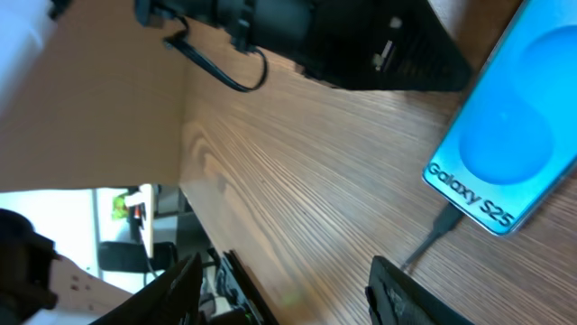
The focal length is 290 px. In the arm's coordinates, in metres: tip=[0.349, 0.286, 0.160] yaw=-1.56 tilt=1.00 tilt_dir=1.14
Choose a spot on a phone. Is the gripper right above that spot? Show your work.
Phone: pixel (506, 153)
Where the gripper would land: (489, 207)
Error right in the image: about 0.007 m
Error up in the image: about 0.035 m
Image right, in the arm's axes = (cos(yaw), sin(yaw)) = (cos(-1.56), sin(-1.56)) = (0.011, -1.000)
Image up, in the arm's axes = (-sin(yaw), cos(yaw)) = (1.000, 0.011)
Move = error right * image right + error up * image up = 0.007 * (0.011, -1.000) + 0.035 * (1.000, 0.011) = (0.035, -0.007) m
Target = tip + move = (0.349, 0.286) + (0.035, -0.007) = (0.384, 0.279) m
Length of the move = sqrt(0.035^2 + (-0.007)^2) = 0.036 m
Lined up (within 0.02 m)? 0.036 >= 0.02, so no
